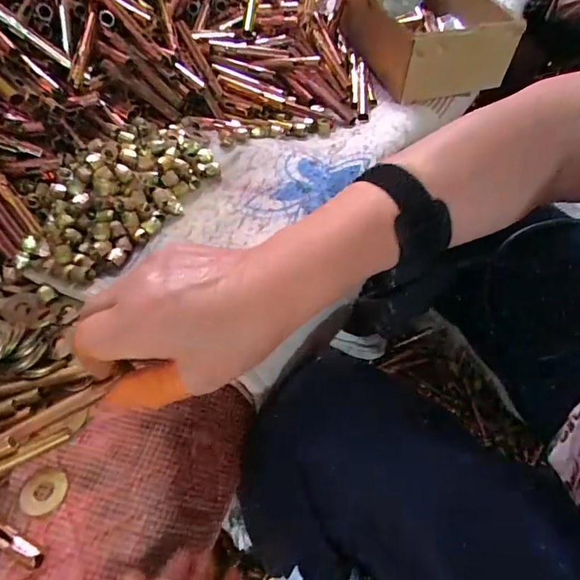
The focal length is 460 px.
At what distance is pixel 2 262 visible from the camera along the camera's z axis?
0.351m

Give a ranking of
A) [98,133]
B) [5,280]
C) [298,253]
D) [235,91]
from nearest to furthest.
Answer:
[298,253], [5,280], [98,133], [235,91]

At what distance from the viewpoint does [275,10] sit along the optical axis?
0.500 metres

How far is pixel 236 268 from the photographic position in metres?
0.245

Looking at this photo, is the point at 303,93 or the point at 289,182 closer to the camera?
the point at 289,182

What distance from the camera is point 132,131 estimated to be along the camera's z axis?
1.378 ft

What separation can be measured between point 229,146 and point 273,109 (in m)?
0.067

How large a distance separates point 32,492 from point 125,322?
0.126 m

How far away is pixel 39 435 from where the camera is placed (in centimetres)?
27.9

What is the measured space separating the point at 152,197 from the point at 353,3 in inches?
12.89

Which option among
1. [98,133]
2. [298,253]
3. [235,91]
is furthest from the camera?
[235,91]

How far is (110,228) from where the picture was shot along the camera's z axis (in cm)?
35.3

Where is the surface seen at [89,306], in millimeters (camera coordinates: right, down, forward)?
(-103, 8, 244)

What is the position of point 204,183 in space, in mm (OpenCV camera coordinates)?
(-75, -94, 403)

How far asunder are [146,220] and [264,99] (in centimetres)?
18.2

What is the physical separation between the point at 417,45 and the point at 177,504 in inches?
16.70

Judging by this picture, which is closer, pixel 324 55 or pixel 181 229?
pixel 181 229

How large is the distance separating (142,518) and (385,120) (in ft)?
1.239

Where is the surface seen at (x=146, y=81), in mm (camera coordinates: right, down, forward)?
(-136, -199, 434)

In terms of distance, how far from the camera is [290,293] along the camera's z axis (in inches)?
9.79

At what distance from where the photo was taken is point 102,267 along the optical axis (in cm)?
34.7

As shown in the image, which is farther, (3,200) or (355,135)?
(355,135)

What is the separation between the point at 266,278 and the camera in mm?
244
